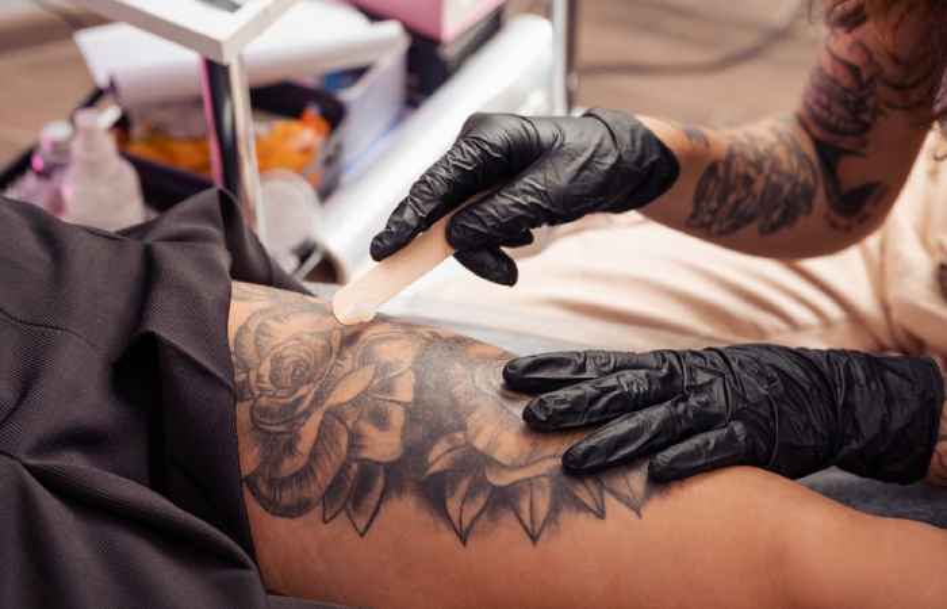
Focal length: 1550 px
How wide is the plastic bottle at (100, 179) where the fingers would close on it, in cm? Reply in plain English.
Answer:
The breadth of the plastic bottle at (100, 179) is about 5.8 cm.
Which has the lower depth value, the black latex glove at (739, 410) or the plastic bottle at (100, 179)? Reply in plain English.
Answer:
Comparing the black latex glove at (739, 410) and the plastic bottle at (100, 179), the smaller distance from the camera belongs to the black latex glove.
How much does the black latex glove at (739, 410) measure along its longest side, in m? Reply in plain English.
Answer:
The span of the black latex glove at (739, 410) along its longest direction is 0.235 m.
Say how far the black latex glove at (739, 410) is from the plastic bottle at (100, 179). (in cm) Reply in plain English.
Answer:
The distance of the black latex glove at (739, 410) from the plastic bottle at (100, 179) is about 59.2 cm.
